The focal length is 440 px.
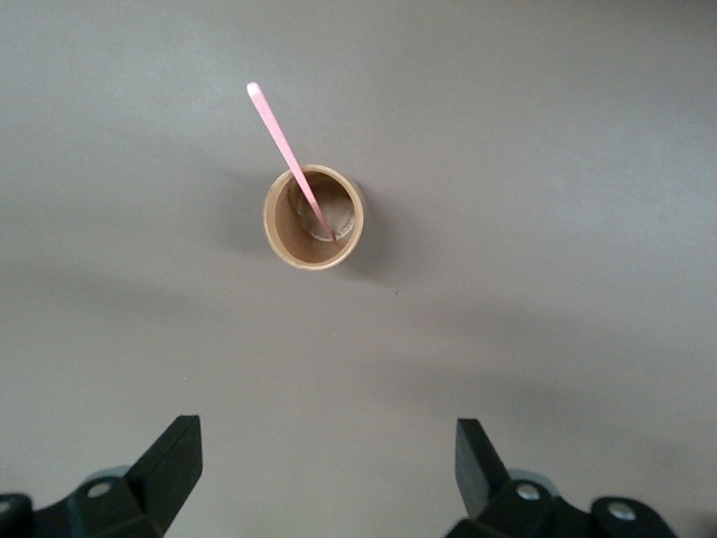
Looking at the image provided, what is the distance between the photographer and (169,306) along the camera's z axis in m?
0.496

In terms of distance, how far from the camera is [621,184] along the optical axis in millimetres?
452

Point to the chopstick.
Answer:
[288, 159]

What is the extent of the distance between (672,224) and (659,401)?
207 mm

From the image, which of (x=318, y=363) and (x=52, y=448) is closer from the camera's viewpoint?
(x=318, y=363)

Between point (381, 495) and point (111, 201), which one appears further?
point (381, 495)

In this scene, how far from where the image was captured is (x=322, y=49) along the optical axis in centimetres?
43.4

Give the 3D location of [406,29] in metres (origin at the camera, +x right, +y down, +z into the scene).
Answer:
(0.044, -0.239, 0.427)

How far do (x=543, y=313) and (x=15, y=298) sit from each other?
0.608m

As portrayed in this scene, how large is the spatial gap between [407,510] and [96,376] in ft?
1.364

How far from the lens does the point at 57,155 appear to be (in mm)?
463

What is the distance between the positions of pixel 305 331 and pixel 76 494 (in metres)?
0.395

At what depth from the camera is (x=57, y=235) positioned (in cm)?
48.2

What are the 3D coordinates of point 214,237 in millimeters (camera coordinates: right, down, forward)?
(-162, -37, 478)

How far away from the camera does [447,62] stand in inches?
17.02

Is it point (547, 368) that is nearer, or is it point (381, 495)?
point (547, 368)

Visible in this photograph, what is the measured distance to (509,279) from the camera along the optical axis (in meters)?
0.477

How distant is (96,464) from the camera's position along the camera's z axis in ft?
1.781
